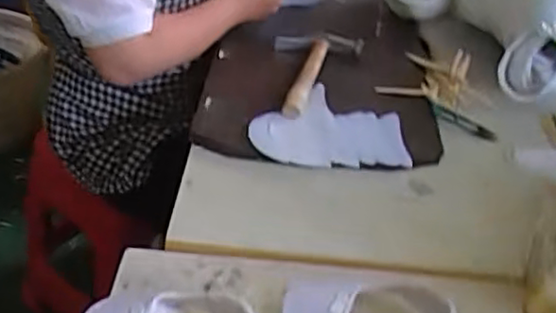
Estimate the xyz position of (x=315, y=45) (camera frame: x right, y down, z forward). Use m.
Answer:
(0.056, -0.169, 1.040)

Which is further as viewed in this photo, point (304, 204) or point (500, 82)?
point (500, 82)

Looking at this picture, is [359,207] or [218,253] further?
[359,207]

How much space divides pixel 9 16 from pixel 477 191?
1711 mm

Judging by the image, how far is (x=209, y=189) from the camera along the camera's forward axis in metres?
0.831

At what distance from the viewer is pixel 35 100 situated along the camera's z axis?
1827 millimetres

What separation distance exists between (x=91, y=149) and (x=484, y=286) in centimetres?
67.6

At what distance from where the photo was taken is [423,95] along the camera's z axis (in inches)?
38.34

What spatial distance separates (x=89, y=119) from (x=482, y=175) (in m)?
0.629

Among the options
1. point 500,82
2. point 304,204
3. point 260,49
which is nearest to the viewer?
point 304,204

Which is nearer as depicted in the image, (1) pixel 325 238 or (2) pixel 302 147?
(1) pixel 325 238

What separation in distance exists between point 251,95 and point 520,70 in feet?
1.271

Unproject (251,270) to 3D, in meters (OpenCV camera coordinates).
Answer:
(-0.030, 0.127, 0.716)

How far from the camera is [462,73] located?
0.998 metres

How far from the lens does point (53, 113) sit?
3.608 ft

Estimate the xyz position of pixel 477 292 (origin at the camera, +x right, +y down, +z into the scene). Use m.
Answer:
(0.220, 0.151, 0.723)

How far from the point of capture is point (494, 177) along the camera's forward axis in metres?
0.853

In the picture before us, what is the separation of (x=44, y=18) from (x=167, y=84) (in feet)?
0.692

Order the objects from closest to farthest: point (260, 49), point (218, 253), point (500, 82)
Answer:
1. point (218, 253)
2. point (500, 82)
3. point (260, 49)

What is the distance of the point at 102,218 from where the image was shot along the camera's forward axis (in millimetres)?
1241

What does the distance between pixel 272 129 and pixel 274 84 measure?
5.21 inches

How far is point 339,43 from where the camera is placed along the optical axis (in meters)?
1.067

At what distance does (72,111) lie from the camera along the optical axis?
1093 mm
